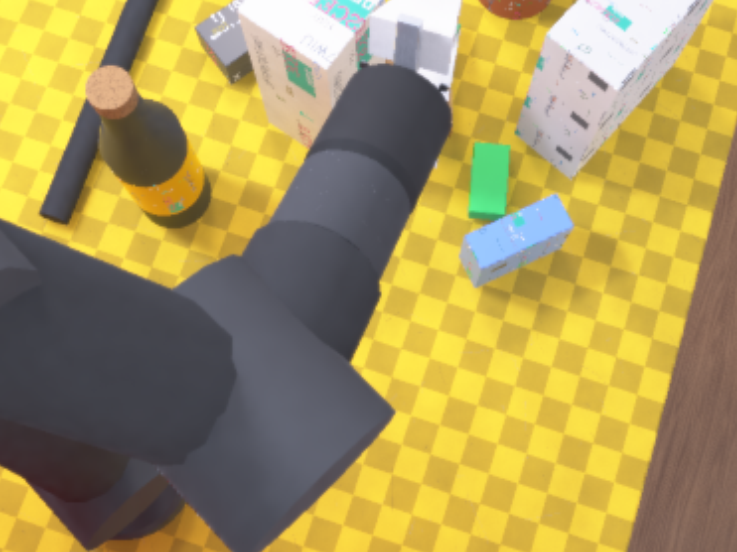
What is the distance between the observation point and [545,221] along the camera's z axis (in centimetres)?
84.3

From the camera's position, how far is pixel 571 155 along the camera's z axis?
881mm

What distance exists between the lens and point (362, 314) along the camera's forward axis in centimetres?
44.6

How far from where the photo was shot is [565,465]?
0.872 meters

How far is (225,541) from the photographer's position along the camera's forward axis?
0.409 meters

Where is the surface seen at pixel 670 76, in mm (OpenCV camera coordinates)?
(263, -174, 943)

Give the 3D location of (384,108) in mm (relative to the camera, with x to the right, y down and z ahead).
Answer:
(7, -75, 492)

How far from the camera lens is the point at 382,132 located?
0.484 metres

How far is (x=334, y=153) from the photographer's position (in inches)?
18.75

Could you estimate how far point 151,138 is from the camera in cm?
75.9

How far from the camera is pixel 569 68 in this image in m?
0.757
